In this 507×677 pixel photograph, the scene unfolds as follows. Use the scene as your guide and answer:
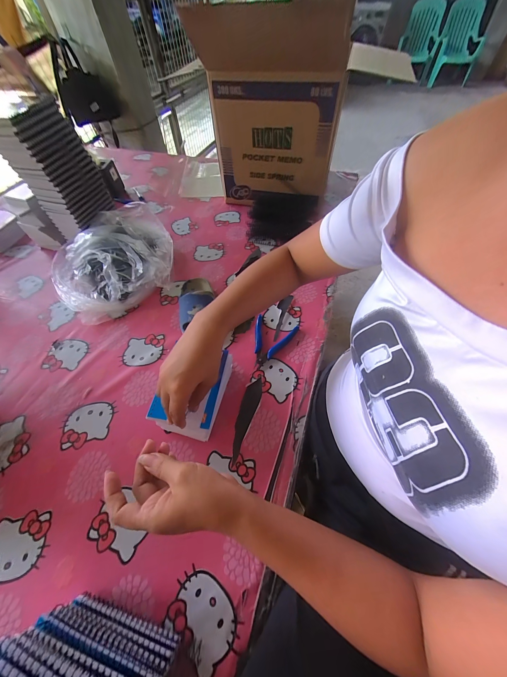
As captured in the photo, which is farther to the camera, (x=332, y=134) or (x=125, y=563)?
(x=332, y=134)

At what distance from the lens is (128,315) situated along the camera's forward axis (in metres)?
0.536

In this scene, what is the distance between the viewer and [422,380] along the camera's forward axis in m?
0.181

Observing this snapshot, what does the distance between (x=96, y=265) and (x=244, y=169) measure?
0.471m

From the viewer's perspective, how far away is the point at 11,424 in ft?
1.356

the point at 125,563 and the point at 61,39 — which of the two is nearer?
the point at 125,563

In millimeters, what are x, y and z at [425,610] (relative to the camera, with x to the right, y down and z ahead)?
(141, 223, 196)

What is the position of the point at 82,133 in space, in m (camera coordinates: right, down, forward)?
(-1.228, -1.469, 1.713)

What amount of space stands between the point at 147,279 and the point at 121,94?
1.915m

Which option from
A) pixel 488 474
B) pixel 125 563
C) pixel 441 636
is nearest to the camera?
pixel 488 474

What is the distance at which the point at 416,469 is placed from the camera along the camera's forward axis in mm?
177

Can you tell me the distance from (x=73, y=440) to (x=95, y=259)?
36.8 centimetres

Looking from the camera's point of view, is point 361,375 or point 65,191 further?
point 65,191

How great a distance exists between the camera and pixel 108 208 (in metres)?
0.638

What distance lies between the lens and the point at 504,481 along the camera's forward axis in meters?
0.132

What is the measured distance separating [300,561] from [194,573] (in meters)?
0.179

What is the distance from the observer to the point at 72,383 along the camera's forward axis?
45.2cm

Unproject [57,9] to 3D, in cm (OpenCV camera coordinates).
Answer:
(-111.4, -187.1, 136.1)

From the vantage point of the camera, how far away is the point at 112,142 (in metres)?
1.813

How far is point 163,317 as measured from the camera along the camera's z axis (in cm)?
52.7

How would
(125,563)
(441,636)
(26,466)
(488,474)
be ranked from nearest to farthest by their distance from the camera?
1. (488,474)
2. (441,636)
3. (125,563)
4. (26,466)

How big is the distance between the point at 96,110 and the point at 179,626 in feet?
8.018

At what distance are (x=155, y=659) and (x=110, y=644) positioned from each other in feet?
0.158
